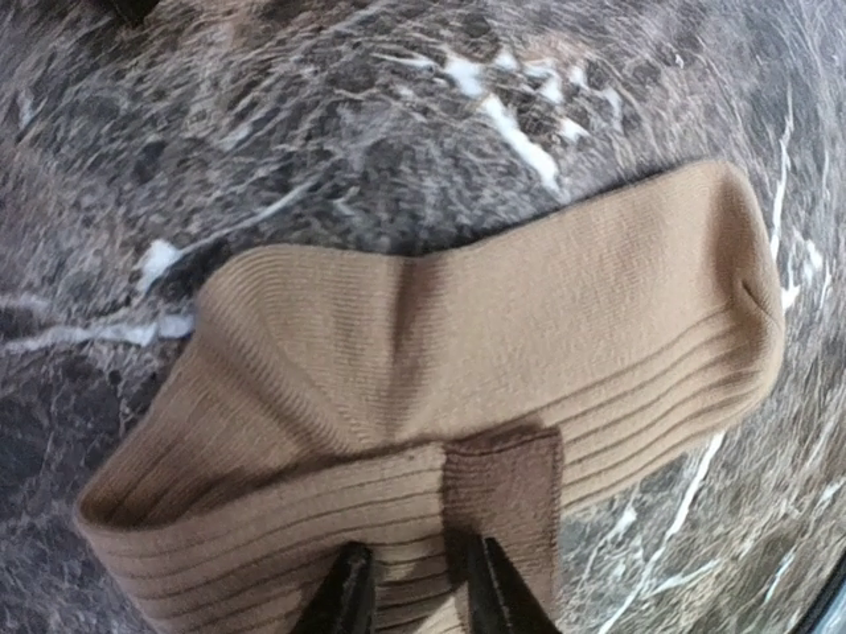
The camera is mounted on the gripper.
Measured at the fingertips, my distance to the tan sock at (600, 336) is 65 millimeters.
